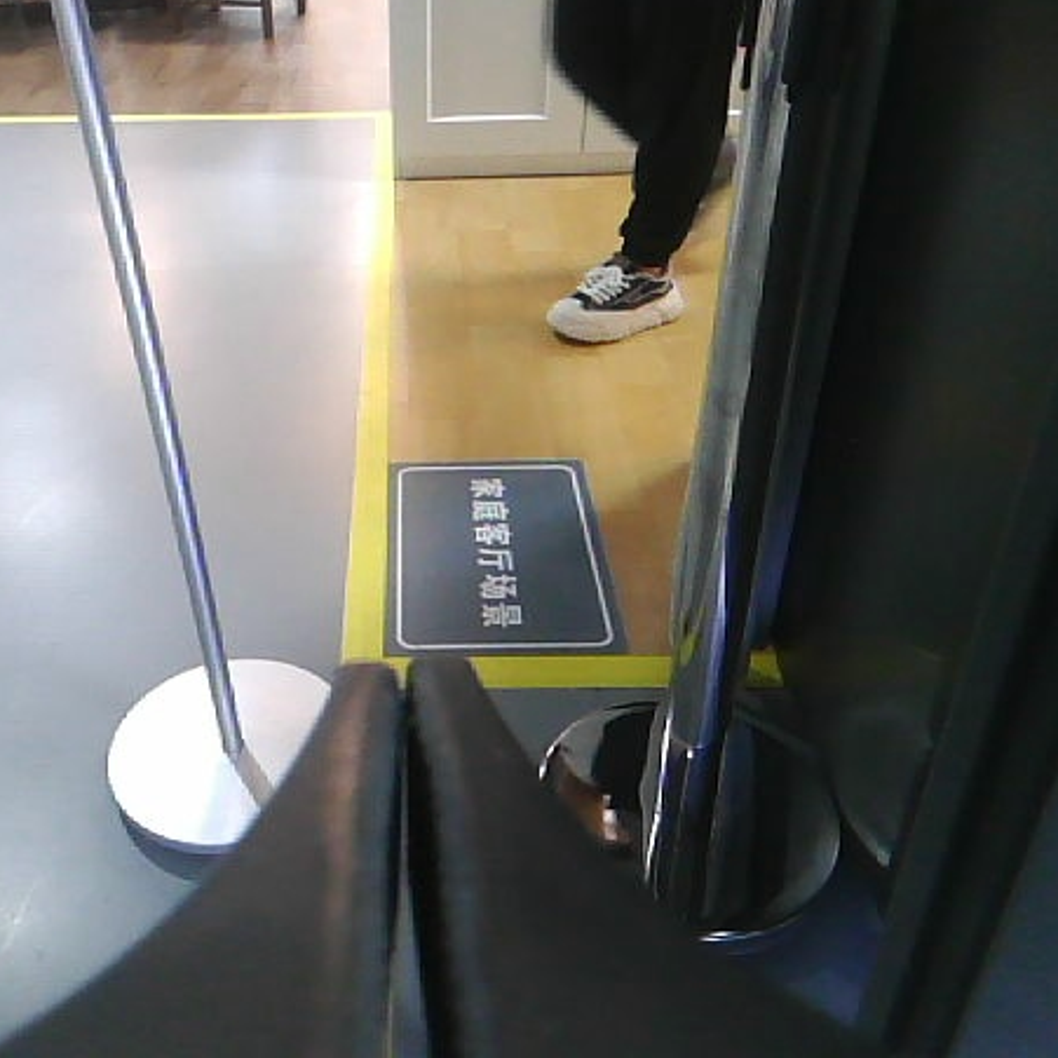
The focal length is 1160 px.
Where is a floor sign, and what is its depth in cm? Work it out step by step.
Location: (498, 552)
Edge pixels: (391, 560), (604, 556)
Apparent size = √((604 - 391)² + (560 - 556)²) = 213 px
Physical size ≈ 29.9 cm
Depth = focal length · physical size / apparent size = 1160 · 29.9 / 213 = 162.8 cm
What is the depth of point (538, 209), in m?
2.792
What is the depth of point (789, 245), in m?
0.865
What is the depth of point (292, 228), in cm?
275.2
